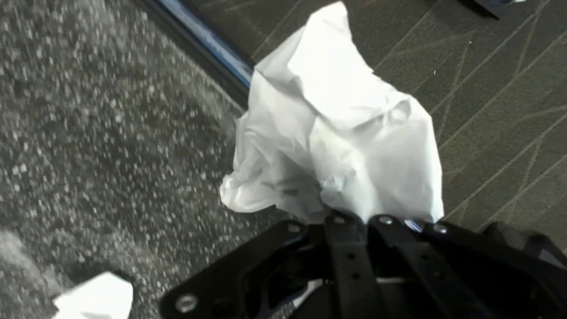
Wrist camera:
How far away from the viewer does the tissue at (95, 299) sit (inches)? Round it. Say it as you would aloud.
Ten inches.
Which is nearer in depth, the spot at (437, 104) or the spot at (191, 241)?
The spot at (191, 241).
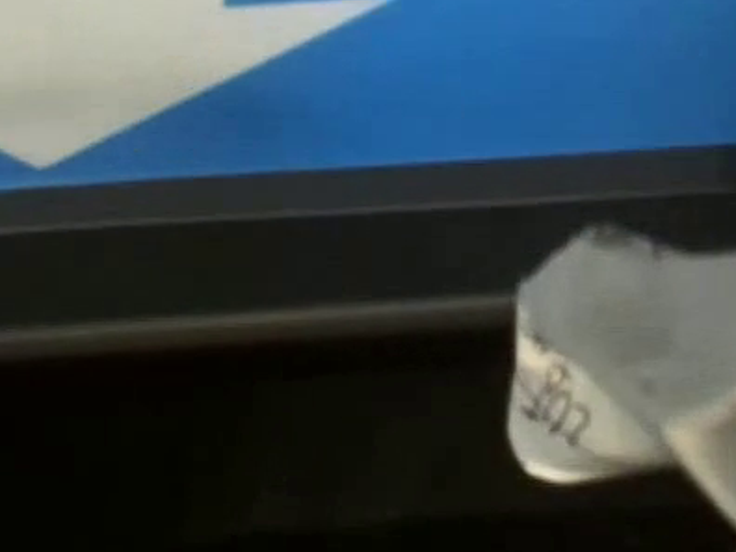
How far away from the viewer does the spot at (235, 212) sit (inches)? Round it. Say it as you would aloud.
Eight inches.
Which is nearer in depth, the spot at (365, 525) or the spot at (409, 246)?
The spot at (409, 246).
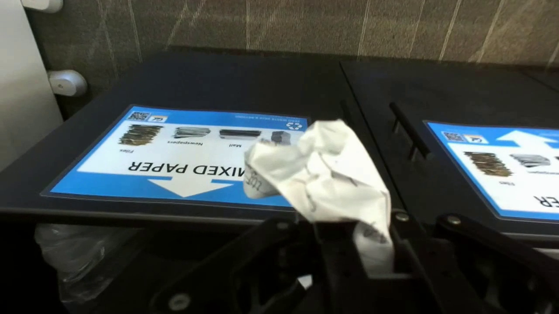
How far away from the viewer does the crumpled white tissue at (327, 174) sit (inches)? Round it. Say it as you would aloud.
Five inches.
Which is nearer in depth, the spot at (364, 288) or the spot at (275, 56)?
The spot at (364, 288).
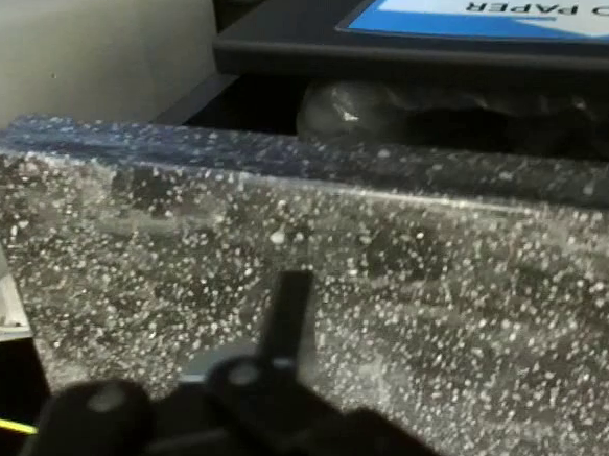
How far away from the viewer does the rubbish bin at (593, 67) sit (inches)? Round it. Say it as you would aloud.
Fifteen inches.
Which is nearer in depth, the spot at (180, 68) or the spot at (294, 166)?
The spot at (294, 166).
